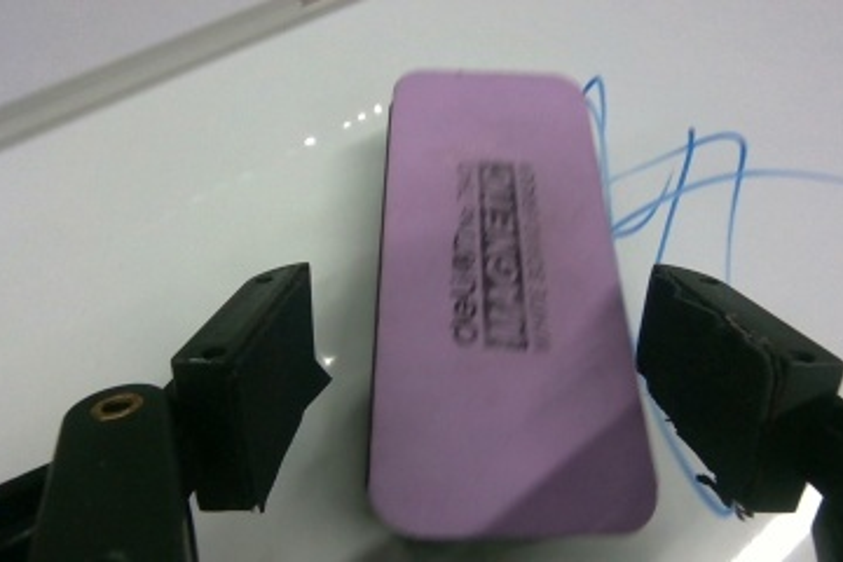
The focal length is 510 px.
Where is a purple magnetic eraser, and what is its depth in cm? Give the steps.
Pixel: (511, 455)
Endpoints: (378, 305), (621, 305)
Span in pixels = 621 − 378 = 243 px
Physical span ≈ 4.8 cm
Depth = focal length × physical span ÷ span in pixels = 510 × 4.8 ÷ 243 = 10.1 cm
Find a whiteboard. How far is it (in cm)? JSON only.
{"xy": [204, 183], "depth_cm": 15.0}
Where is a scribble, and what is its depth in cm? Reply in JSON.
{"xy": [633, 223], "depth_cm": 14.8}
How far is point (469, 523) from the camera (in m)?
0.089
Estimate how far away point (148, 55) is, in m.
0.172
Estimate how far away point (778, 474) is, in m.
0.073
